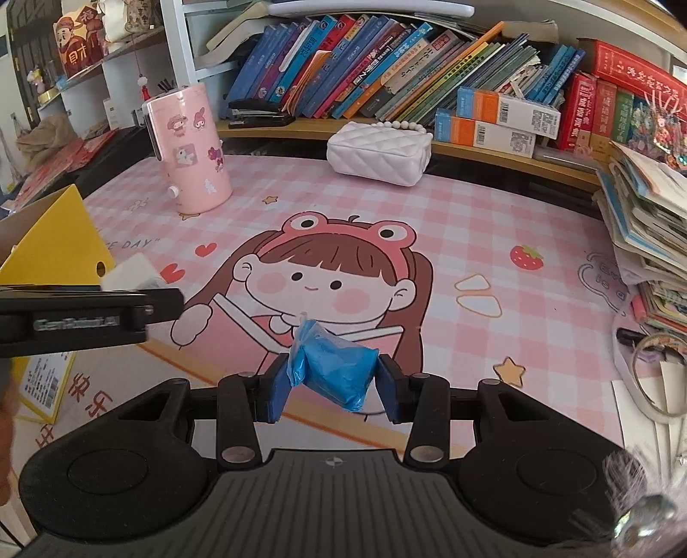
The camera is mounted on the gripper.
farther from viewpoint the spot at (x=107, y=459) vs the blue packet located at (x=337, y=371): the blue packet located at (x=337, y=371)
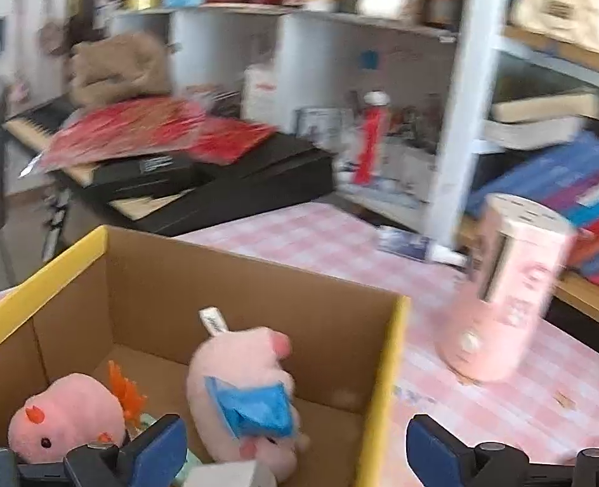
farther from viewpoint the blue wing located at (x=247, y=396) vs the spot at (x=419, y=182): the spot at (x=419, y=182)
